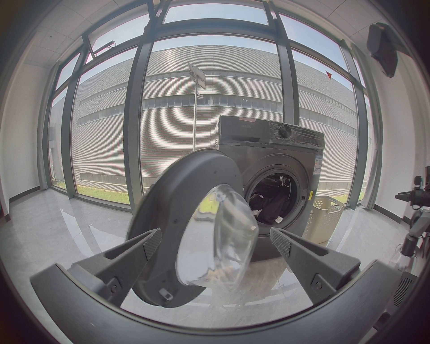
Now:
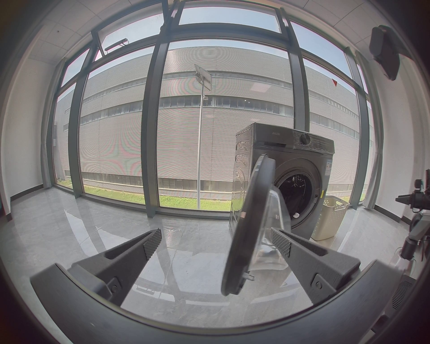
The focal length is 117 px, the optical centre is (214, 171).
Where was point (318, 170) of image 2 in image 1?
[304, 168]
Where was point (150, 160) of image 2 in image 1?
[133, 160]
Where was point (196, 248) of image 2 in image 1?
hidden
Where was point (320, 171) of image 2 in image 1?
[307, 169]
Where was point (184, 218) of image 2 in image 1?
hidden
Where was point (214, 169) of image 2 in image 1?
hidden
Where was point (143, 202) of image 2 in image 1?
[130, 202]
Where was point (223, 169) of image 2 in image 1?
hidden
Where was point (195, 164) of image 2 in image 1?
hidden
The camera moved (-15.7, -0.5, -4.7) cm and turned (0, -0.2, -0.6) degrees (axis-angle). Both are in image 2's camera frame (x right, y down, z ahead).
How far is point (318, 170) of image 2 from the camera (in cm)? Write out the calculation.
Match in image 1: (304, 168)
Lens distortion: too large to triangulate
Estimated depth ≈ 55.4 cm
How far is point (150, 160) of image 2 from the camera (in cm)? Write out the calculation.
Match in image 1: (133, 160)
Lens distortion: too large to triangulate
Estimated depth ≈ 102.0 cm
